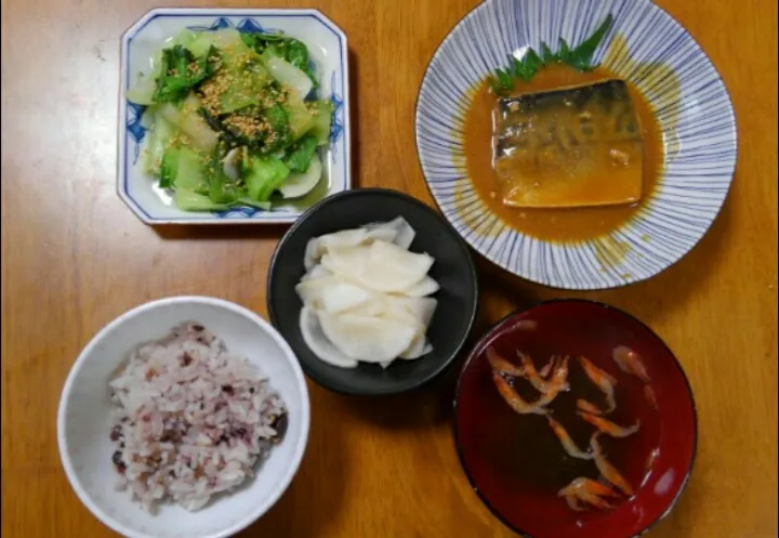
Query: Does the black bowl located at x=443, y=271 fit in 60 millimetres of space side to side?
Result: No.
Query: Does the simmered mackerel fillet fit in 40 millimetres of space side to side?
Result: No.
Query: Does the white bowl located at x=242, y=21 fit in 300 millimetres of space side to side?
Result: Yes.
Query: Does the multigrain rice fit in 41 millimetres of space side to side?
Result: No.
